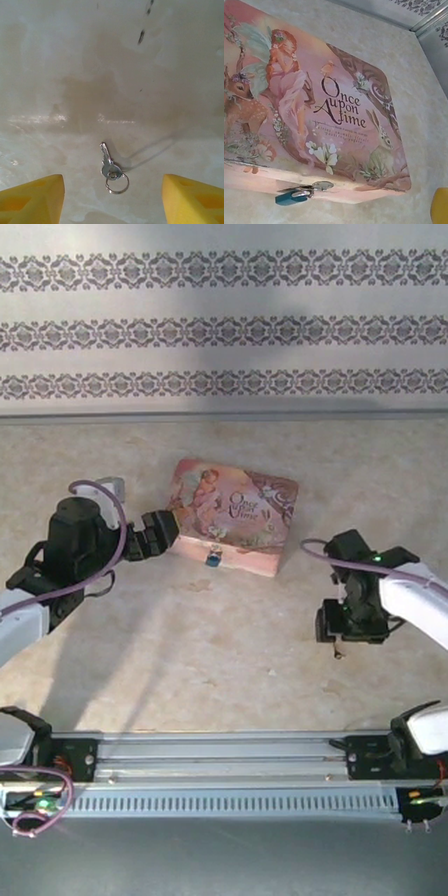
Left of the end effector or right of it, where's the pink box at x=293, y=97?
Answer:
left
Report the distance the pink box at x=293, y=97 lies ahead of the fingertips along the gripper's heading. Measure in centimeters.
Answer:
16.4 centimetres
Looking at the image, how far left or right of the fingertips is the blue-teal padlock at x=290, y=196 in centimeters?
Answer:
left: 1.4 centimetres
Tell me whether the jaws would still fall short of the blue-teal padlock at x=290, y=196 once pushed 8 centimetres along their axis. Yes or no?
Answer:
yes
